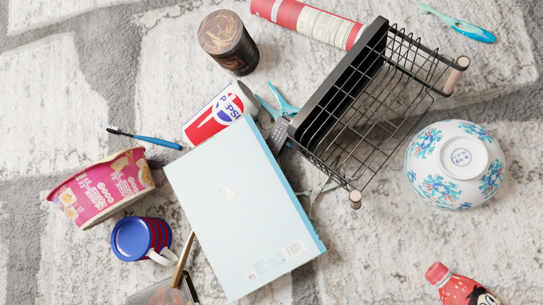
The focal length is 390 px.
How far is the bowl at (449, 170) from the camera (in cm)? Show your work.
Opposite edges: (404, 164), (505, 164)
Physical size parallel to the image plane ≈ 14.9 cm
Size in pixels = 505 - 404 = 101 px
Distance from the camera = focal length · physical size / size in pixels = 390 · 14.9 / 101 = 57.5 cm
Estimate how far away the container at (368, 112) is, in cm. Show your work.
Opposite edges: (469, 58), (350, 205)
Physical size parallel to the image plane ≈ 27.6 cm
Size in pixels = √((469 - 350)² + (205 - 58)²) = 189 px
Distance from the camera = focal length · physical size / size in pixels = 390 · 27.6 / 189 = 57.0 cm
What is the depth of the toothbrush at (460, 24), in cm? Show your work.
Opposite edges: (418, 7), (494, 41)
Physical size parallel to the image plane ≈ 13.7 cm
Size in pixels = √((494 - 418)² + (41 - 7)²) = 83 px
Distance from the camera = focal length · physical size / size in pixels = 390 · 13.7 / 83 = 64.4 cm
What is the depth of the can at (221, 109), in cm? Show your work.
Opposite edges: (183, 135), (253, 93)
Physical size parallel to the image plane ≈ 14.2 cm
Size in pixels = √((253 - 183)² + (135 - 93)²) = 82 px
Distance from the camera = focal length · physical size / size in pixels = 390 · 14.2 / 82 = 67.5 cm
